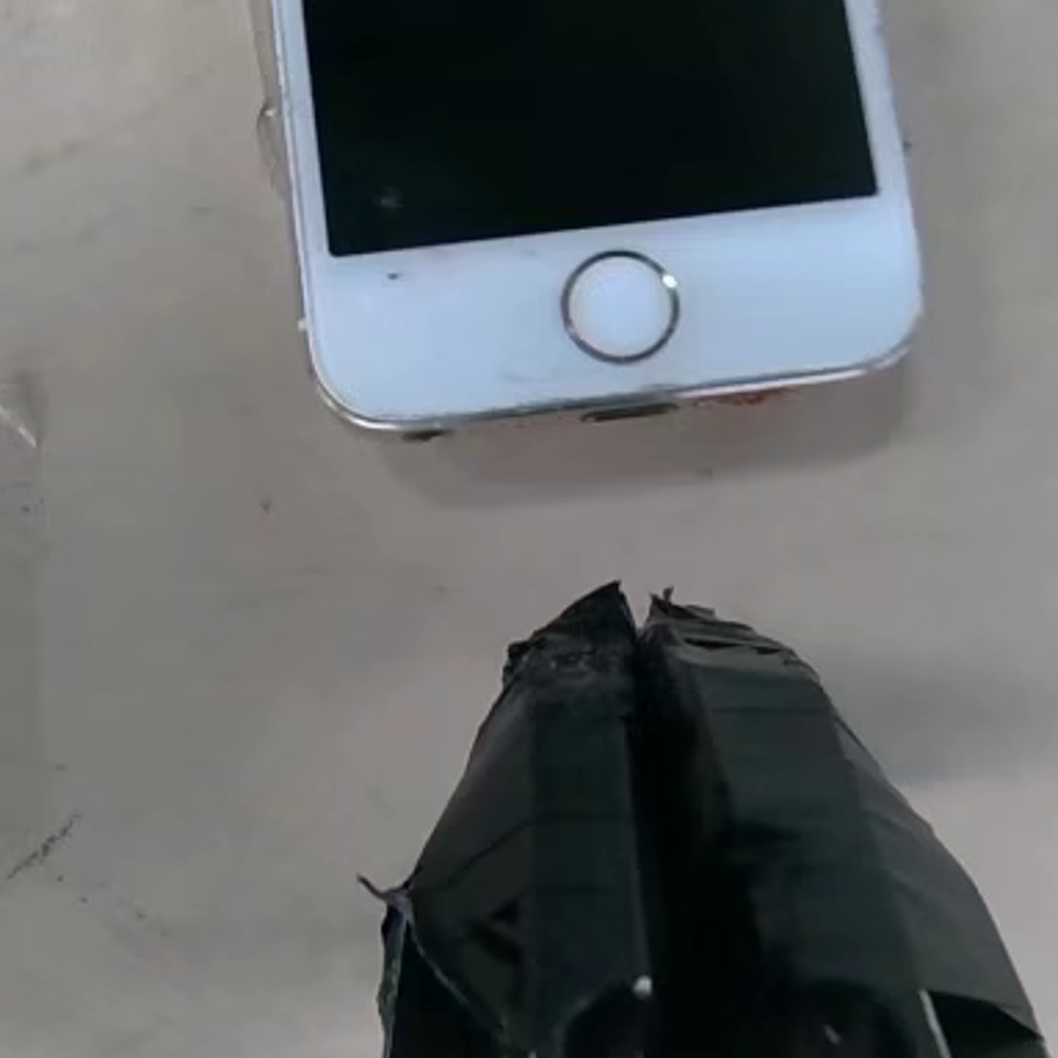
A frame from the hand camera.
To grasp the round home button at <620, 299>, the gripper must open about 11mm.
